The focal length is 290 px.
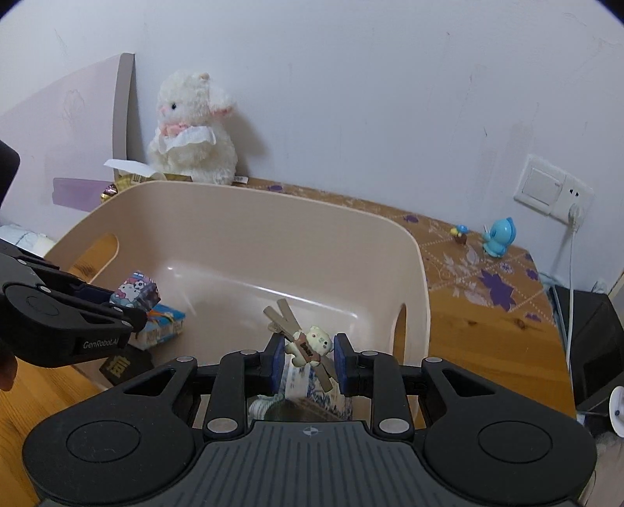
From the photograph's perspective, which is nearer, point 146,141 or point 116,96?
point 116,96

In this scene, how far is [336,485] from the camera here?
0.041 metres

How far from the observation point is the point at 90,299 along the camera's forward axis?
17.1 cm

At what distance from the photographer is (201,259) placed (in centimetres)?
32.8

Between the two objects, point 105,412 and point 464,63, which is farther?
point 464,63

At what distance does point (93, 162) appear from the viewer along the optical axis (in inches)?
19.98

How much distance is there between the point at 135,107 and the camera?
498 mm

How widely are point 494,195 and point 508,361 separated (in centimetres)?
30.4

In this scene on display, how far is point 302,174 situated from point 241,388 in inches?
19.75

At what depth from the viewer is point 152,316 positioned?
239 millimetres

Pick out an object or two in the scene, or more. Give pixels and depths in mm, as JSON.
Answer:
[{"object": "wooden table", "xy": [487, 332], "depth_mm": 312}, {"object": "blue bird toy", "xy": [499, 236], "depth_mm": 407}, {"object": "blue carton", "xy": [163, 325], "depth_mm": 246}]

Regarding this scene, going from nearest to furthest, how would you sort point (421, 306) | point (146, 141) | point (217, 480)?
1. point (217, 480)
2. point (421, 306)
3. point (146, 141)

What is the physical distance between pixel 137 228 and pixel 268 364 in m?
0.281

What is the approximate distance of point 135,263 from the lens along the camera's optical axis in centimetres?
29.6

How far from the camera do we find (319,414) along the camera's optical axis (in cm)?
18.5

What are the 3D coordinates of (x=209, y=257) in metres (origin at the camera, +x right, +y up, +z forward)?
(-0.120, 0.018, 0.323)

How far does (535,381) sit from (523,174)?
344 mm

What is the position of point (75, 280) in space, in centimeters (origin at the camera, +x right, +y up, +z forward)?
(-17.1, -0.5, 15.9)
